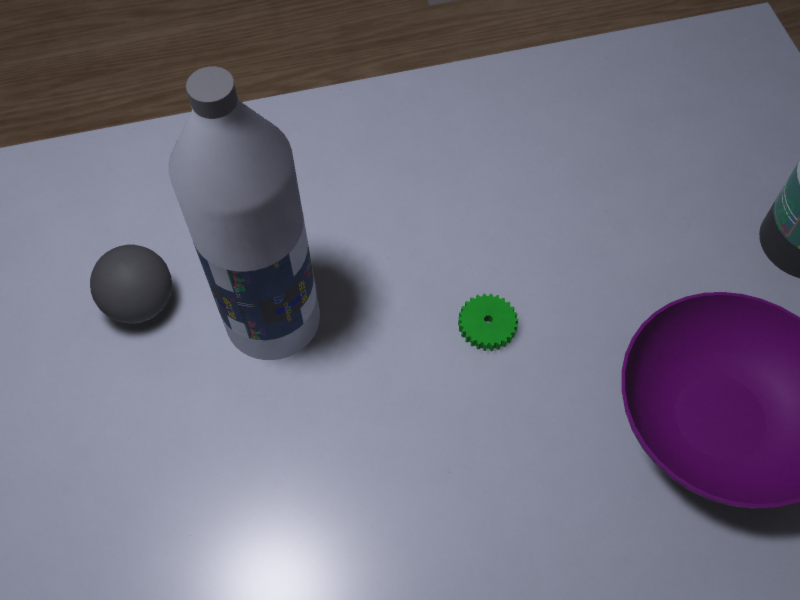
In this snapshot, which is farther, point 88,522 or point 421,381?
point 421,381

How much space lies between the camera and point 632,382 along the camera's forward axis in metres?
0.780

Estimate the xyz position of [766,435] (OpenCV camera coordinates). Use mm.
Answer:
(315, 116, 782)

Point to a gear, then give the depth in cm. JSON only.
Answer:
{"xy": [483, 329], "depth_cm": 82.7}

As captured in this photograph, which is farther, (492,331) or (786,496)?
(492,331)

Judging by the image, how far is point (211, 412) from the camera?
0.801 metres

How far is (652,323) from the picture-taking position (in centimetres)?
78.7

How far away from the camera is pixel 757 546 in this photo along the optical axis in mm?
740

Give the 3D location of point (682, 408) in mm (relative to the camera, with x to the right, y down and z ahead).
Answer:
(247, 95, 795)

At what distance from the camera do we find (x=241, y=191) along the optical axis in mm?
616

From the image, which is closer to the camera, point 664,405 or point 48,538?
point 48,538

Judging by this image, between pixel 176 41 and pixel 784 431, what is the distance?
154.7 centimetres

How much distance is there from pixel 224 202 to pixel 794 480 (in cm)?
50.5

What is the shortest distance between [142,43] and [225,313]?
1.340 metres

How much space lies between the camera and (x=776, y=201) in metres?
0.852

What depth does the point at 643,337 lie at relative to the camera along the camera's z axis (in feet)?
2.582

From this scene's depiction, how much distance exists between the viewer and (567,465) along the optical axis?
2.542 ft

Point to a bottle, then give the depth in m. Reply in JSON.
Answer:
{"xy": [245, 219], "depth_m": 0.633}

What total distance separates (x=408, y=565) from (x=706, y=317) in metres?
0.340
